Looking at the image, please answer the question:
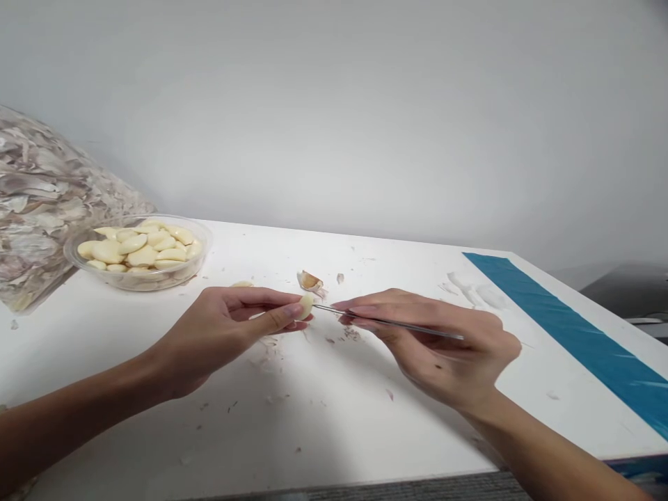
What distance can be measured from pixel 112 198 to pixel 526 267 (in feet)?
2.609

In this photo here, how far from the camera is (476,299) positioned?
41.1cm

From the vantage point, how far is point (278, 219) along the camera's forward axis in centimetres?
58.4

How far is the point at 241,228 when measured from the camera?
0.378 m

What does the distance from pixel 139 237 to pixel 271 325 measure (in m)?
0.176

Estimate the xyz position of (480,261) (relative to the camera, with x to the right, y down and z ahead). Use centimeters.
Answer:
(29.6, 3.1, 55.6)

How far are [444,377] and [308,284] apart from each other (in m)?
0.179

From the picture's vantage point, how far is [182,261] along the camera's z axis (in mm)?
190

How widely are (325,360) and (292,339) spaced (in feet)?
0.135

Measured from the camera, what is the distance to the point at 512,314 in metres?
0.412

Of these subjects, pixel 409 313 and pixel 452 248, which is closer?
pixel 409 313

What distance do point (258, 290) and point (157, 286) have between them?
143 millimetres

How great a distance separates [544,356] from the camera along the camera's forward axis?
0.345 metres

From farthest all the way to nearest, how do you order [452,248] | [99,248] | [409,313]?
1. [452,248]
2. [99,248]
3. [409,313]

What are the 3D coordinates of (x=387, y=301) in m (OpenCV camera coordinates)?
(0.031, 0.041, 0.146)

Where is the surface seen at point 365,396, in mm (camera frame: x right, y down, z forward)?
(25, 174, 210)

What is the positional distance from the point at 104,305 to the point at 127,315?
2.9cm

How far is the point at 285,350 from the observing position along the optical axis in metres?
0.214

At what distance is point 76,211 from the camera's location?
0.167 metres

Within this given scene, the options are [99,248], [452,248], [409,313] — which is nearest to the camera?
[409,313]

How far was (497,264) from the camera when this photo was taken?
56.7 cm

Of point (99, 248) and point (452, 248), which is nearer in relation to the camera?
point (99, 248)
